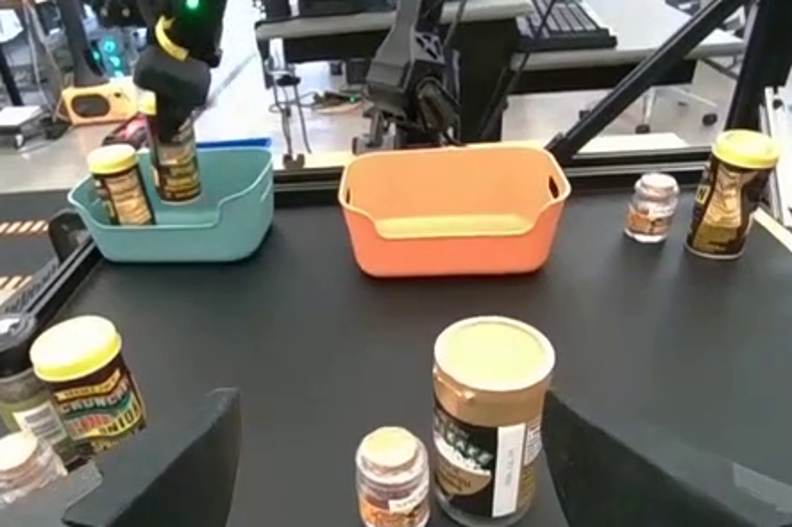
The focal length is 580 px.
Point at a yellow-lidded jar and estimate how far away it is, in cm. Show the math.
Position in the image: (75, 351)
Edge pixels: (52, 401), (124, 365)
Span in pixels = √((124 − 52)² + (401 − 365)²) = 80 px
Actual span ≈ 4.6 cm
Depth = focal length × actual span ÷ span in pixels = 580 × 4.6 ÷ 80 = 33.4 cm
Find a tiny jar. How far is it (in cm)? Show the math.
Position in the image: (394, 481)
Edge pixels: (356, 483), (428, 483)
Span in pixels = 428 − 356 = 72 px
Actual span ≈ 3.9 cm
Depth = focal length × actual span ÷ span in pixels = 580 × 3.9 ÷ 72 = 31.4 cm
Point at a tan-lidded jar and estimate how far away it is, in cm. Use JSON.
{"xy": [494, 352], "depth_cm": 29.2}
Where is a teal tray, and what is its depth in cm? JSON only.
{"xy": [211, 229], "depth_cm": 58.8}
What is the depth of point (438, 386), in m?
0.297
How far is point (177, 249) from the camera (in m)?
0.611
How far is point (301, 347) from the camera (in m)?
0.493
